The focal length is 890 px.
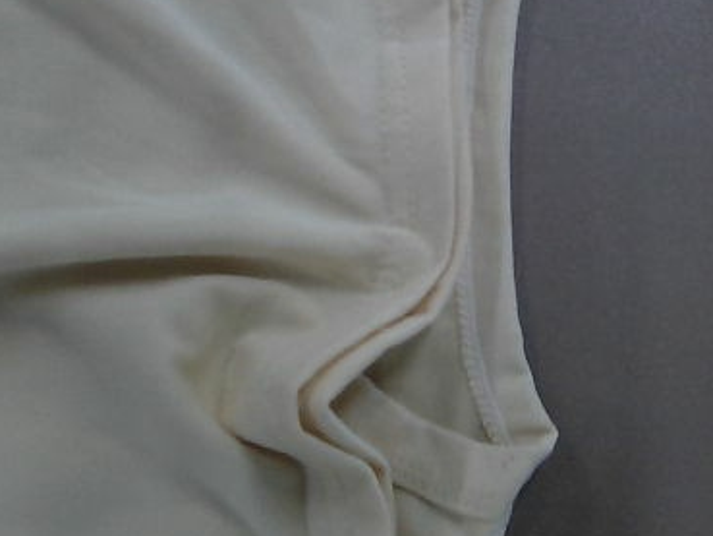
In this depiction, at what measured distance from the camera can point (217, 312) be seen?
231 millimetres

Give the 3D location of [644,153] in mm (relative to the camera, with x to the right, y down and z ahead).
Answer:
(81, -32, 245)

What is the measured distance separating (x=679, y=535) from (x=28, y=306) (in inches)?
6.85

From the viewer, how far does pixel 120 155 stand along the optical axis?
0.778ft

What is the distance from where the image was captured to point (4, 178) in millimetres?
234

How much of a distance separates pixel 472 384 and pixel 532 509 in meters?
0.035

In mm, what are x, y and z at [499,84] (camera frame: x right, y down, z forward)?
(40, -51, 247)

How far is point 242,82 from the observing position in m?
0.243

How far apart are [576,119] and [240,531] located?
0.141 meters

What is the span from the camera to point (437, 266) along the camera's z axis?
9.23 inches

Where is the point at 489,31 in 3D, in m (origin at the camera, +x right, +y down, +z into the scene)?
(0.038, -0.067, 0.250)

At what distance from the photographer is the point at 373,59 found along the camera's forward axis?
0.808 ft

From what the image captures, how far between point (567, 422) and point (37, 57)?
17.0cm

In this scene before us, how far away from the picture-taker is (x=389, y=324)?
231 millimetres

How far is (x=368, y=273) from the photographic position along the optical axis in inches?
9.22

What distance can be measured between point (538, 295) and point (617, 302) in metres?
0.022

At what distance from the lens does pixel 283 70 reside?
24.7 cm

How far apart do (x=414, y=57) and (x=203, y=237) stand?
0.249 ft
